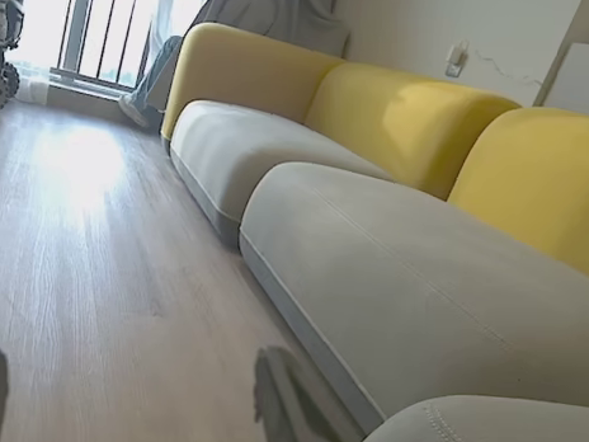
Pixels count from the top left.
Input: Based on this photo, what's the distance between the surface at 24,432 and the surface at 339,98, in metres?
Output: Roughly 2.108 metres.
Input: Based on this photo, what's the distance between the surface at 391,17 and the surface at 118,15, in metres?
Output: Roughly 1.511 metres.
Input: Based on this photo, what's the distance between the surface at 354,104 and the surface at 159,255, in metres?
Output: Roughly 1.176 metres.
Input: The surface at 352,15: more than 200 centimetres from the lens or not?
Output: Yes.
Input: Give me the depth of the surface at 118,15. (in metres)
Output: Roughly 3.577 metres.
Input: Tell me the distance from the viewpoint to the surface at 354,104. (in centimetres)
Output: Roughly 256.4 centimetres.
